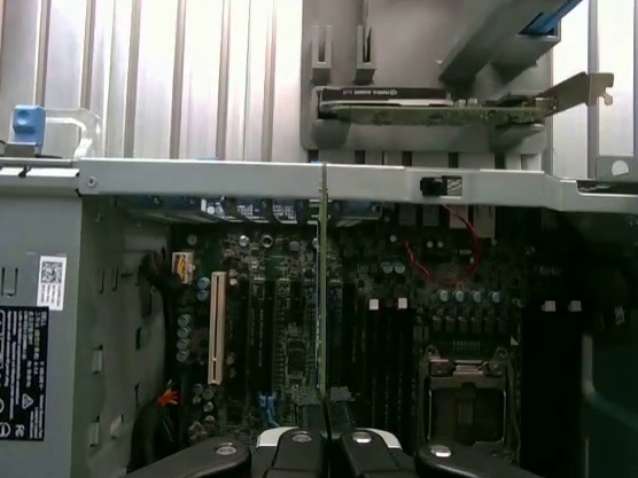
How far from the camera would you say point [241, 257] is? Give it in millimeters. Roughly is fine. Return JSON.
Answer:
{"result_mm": 360}
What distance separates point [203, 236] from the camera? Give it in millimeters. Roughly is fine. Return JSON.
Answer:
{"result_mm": 359}
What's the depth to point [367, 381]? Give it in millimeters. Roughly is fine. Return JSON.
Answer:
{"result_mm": 358}
